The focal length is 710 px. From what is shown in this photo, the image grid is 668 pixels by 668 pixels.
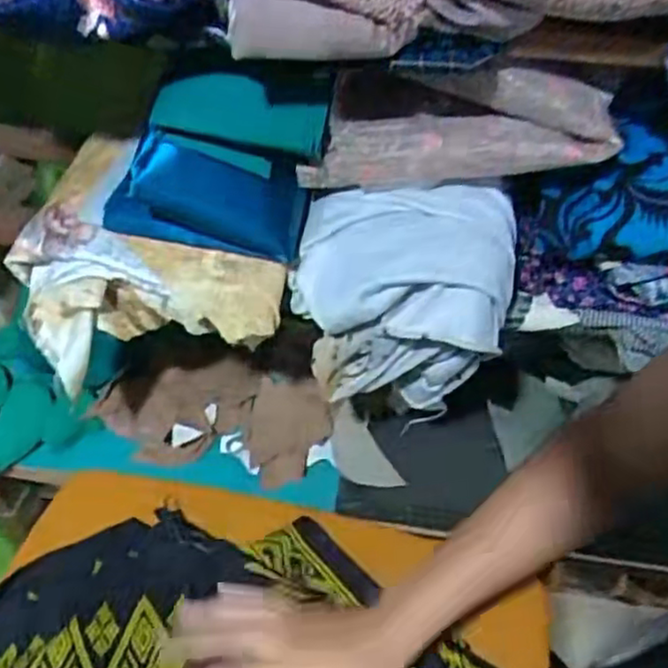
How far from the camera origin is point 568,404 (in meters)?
0.846

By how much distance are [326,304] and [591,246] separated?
21.3 cm

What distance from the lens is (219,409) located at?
2.808ft

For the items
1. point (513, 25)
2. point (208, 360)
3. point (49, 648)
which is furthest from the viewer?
point (208, 360)

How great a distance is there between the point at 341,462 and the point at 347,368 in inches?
7.92

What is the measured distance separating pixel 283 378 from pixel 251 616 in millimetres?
412

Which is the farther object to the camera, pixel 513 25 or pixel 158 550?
pixel 158 550

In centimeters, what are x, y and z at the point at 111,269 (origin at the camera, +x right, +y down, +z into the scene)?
(-18.8, -5.4, 59.7)

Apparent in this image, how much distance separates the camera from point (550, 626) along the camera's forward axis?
1.899 feet

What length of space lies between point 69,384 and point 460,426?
0.437 m

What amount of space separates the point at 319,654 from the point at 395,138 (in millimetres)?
372

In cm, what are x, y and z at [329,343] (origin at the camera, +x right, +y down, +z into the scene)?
(-0.4, 0.8, 62.6)

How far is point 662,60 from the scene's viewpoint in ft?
1.630

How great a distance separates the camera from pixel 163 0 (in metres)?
0.467

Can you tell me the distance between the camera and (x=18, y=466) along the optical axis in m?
0.827

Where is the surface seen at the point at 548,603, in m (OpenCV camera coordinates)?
(0.178, 0.224, 0.583)

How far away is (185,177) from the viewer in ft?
1.844

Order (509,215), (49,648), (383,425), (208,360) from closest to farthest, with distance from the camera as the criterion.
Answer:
(49,648) → (509,215) → (383,425) → (208,360)

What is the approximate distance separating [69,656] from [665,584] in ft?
1.496

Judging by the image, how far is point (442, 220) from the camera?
1.845 feet

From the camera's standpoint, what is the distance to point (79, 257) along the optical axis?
0.600 m

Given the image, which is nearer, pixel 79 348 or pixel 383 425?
pixel 79 348
